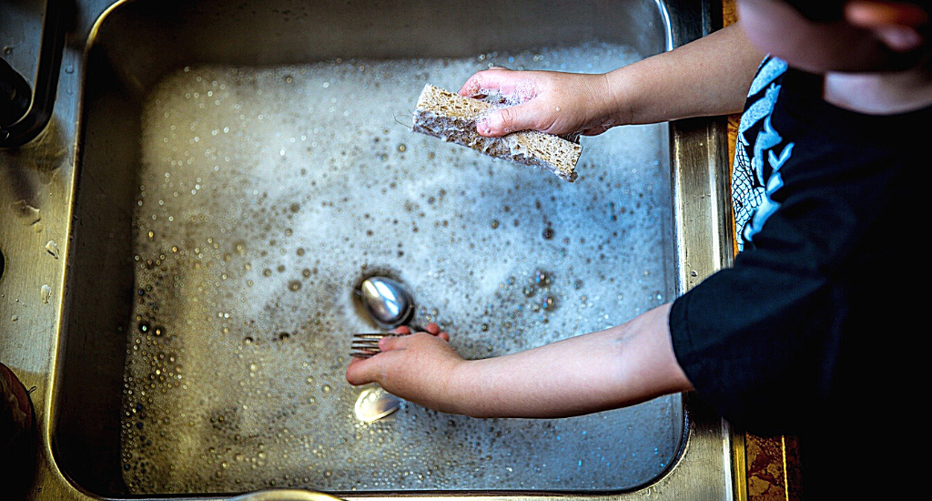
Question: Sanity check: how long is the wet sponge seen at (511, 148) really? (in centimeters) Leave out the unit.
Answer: 11.5

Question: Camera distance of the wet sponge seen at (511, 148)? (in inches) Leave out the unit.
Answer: 21.6

